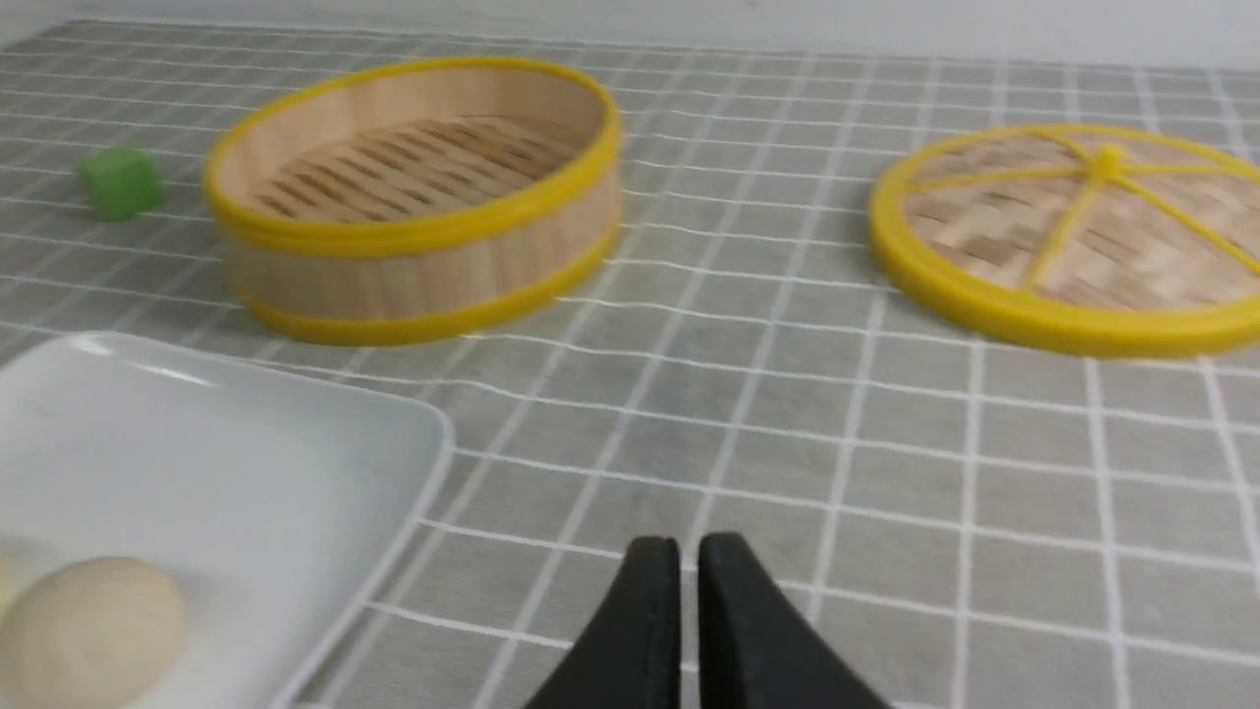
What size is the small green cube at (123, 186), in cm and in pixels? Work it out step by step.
Actual size ≈ 4.4 cm
Endpoints: (108, 149), (134, 214)
Size in the image = √((134 - 108)² + (214 - 149)²) = 70 px
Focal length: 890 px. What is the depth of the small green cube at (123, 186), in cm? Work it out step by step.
Distance = focal length × actual size / size in the image = 890 × 4.4 / 70 = 55.9 cm
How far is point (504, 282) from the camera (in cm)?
44.6
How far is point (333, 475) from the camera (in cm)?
37.1
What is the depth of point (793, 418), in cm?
38.8
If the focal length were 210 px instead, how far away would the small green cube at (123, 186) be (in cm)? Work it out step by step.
Distance = focal length × actual size / size in the image = 210 × 4.4 / 70 = 13.2 cm
